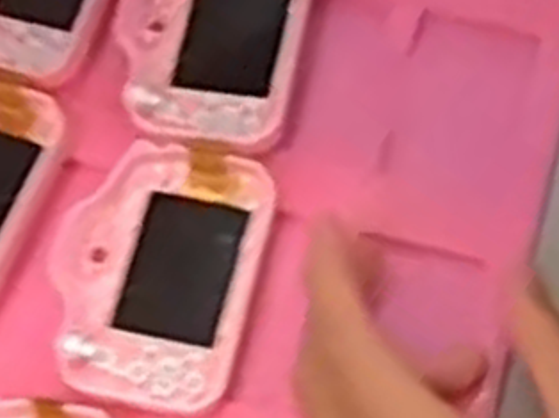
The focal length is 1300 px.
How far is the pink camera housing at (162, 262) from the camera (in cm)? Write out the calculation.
Edges: (185, 146), (118, 405)
Actual size ≈ 8.4 cm
Apparent size = √((185 − 118)² + (405 − 146)²) = 268 px
Distance = focal length × actual size ÷ apparent size = 1300 × 8.4 ÷ 268 = 40.7 cm
